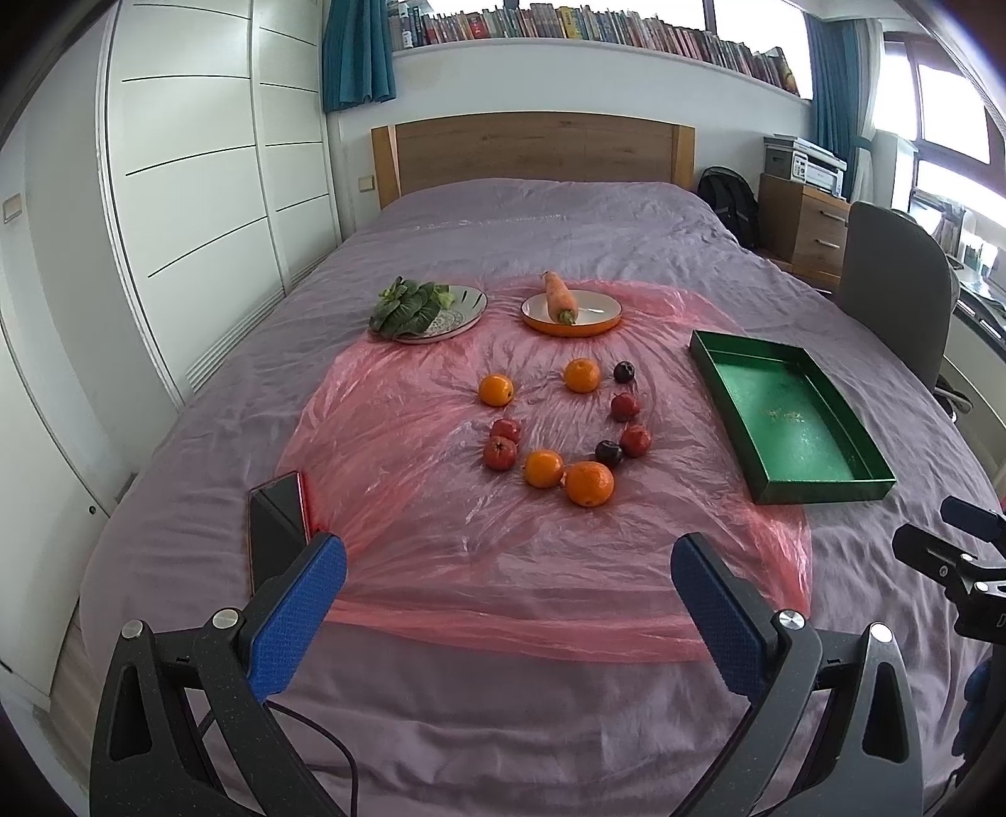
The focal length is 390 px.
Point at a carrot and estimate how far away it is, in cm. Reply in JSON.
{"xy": [564, 310], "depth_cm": 57.9}
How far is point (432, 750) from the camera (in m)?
0.190
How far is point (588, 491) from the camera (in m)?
0.337
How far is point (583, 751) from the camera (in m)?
0.182
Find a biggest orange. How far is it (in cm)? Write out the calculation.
Location: (588, 481)
Opposite edges: (564, 484), (614, 484)
Apparent span = 614 − 564 = 50 px
Actual span ≈ 4.6 cm
Depth = focal length × actual span ÷ apparent span = 390 × 4.6 ÷ 50 = 35.9 cm
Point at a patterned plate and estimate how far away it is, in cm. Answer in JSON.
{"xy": [473, 296], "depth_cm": 68.9}
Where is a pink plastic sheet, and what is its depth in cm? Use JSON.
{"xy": [463, 554], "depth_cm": 30.5}
